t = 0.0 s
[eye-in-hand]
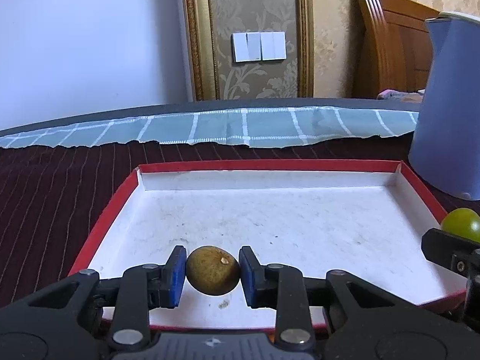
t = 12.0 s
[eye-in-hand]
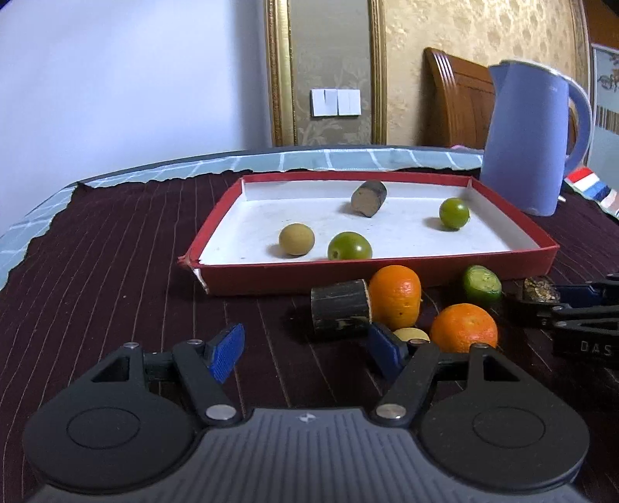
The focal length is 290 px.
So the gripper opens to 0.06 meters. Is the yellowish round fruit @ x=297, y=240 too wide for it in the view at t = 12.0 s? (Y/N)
N

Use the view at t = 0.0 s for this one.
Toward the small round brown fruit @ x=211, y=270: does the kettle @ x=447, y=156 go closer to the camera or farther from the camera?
closer

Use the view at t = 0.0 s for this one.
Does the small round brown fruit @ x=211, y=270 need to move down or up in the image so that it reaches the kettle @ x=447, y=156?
up

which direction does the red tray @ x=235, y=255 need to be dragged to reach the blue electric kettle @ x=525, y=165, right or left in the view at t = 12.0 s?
right

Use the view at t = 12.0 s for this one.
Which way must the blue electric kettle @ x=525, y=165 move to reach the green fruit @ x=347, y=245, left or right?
left

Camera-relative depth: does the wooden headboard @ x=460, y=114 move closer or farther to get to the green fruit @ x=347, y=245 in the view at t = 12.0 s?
closer

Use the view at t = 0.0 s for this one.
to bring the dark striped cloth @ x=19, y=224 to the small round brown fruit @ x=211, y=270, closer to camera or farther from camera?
closer

